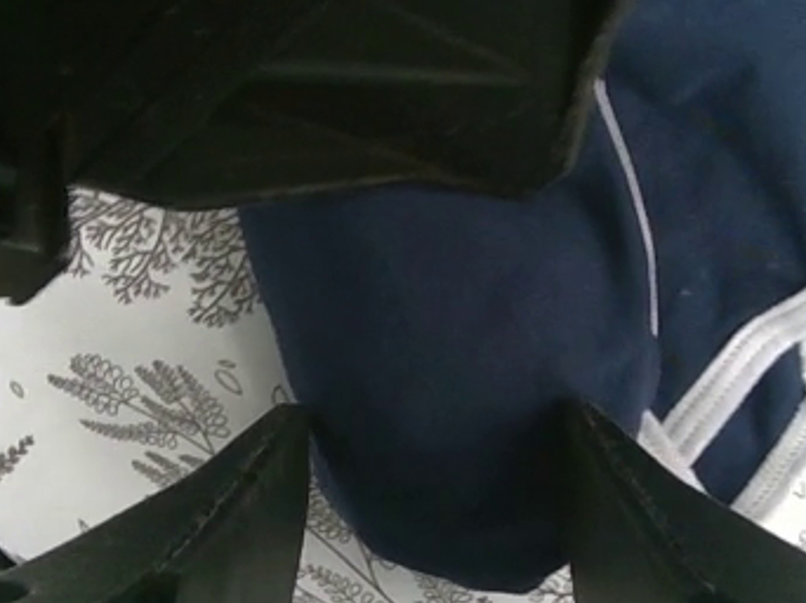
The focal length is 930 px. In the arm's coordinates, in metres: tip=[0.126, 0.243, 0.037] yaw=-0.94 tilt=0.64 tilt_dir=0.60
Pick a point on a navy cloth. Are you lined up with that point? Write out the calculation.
Navy cloth: pixel (795, 38)
Where the gripper would land if lowered straight down: (432, 426)
Error right in the image: about 0.060 m
Error up in the image: about 0.062 m
Image right, in the arm's axes = (cos(yaw), sin(yaw)) = (cos(-0.94), sin(-0.94)) = (0.590, -0.808)
Image up, in the arm's axes = (-sin(yaw), cos(yaw)) = (0.808, 0.590)
Move = error right * image right + error up * image up = 0.060 * (0.590, -0.808) + 0.062 * (0.808, 0.590) = (0.085, -0.012) m
New position = tip + move = (0.126, 0.243) + (0.085, -0.012) = (0.211, 0.231) m
Length of the move = sqrt(0.085^2 + (-0.012)^2) = 0.086 m
Lined up (within 0.02 m)? 0.086 >= 0.02, so no
